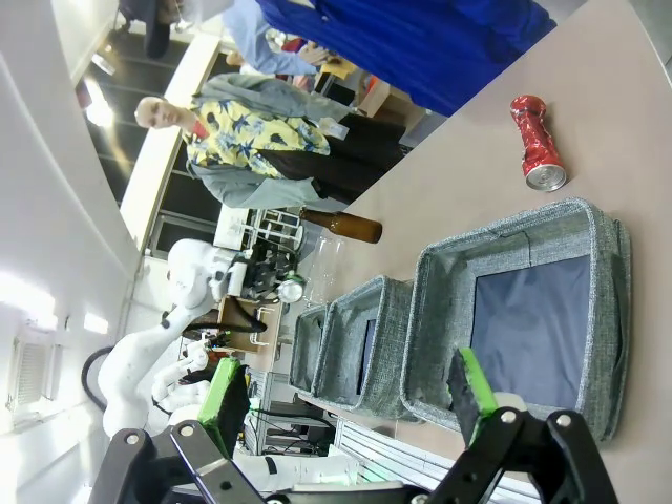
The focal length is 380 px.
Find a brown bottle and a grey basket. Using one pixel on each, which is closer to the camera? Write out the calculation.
Brown bottle: at (343, 223), depth: about 85.8 cm
Grey basket: at (440, 316), depth: about 52.9 cm
Comparison: 52.9 < 85.8
Closer to the camera: grey basket
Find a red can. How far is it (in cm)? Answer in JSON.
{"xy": [538, 158], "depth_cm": 39.0}
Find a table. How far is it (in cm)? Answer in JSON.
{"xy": [614, 100], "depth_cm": 32.7}
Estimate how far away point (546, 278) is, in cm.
39.3
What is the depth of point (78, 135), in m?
2.632
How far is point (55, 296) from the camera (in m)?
2.665
